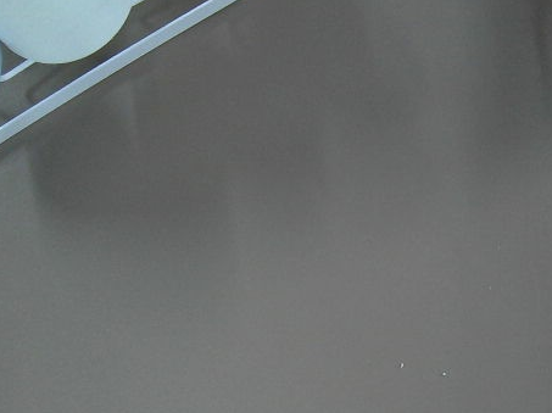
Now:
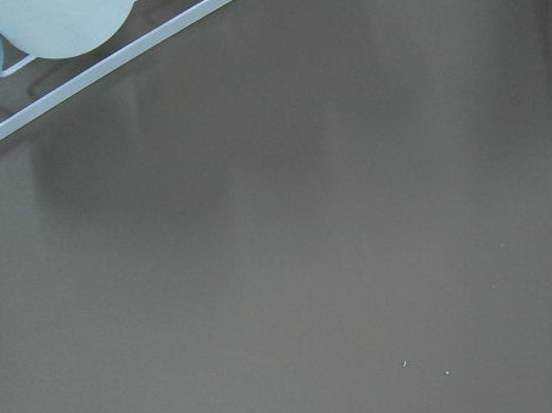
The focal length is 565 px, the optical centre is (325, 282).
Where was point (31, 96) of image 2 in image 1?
[29, 101]
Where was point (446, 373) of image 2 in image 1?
[444, 374]
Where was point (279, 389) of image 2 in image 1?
[278, 391]
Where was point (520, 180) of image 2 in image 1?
[517, 182]
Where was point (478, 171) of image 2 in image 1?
[475, 173]
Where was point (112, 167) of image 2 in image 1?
[111, 170]
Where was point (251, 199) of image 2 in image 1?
[249, 201]
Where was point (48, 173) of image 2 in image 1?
[46, 177]
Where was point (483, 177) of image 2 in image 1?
[480, 179]
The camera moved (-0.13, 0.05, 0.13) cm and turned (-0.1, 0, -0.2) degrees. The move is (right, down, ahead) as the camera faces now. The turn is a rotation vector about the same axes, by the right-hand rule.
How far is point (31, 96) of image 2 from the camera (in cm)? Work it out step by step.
Same point in image 1: (29, 101)
Lens distortion: small
With the camera's turn undone = (29, 101) rotated by (0.1, 0, 0.2) degrees = (29, 99)
Disparity in y = 99 - 96 = 3 px, too small to triangulate
Estimated depth ~ 34.6 cm
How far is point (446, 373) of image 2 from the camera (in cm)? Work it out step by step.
Same point in image 1: (444, 374)
Lens distortion: small
With the camera's turn undone = (444, 374) rotated by (0.1, 0, 0.2) degrees = (444, 373)
Disparity in x = 444 - 446 = -2 px, too small to triangulate
Estimated depth ~ 35.5 cm
